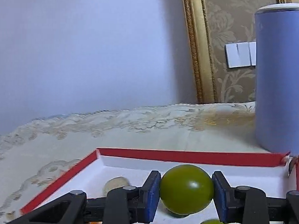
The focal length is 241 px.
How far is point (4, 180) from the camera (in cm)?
38.7
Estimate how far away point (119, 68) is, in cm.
97.5
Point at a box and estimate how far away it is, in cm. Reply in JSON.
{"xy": [189, 155], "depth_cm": 34.2}
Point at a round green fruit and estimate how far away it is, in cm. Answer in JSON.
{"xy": [187, 189], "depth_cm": 12.4}
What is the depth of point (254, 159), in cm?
30.7
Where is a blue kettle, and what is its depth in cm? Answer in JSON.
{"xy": [294, 79], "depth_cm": 31.6}
